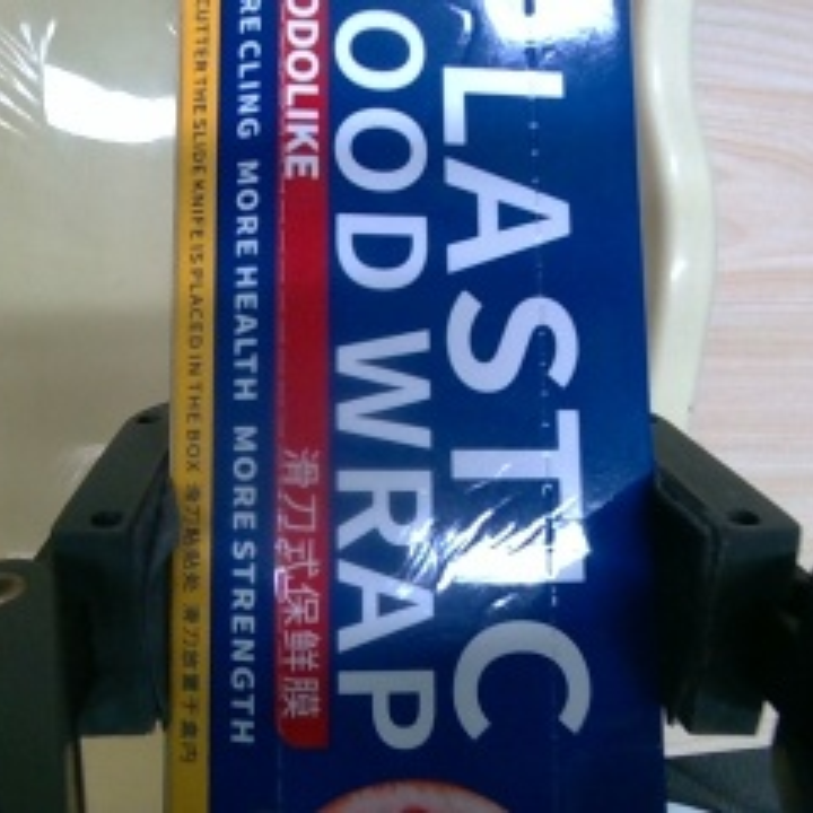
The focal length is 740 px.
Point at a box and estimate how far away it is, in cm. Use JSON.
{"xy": [411, 648], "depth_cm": 7.8}
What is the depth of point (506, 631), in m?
0.08
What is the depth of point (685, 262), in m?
0.11
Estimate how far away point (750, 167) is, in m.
0.28
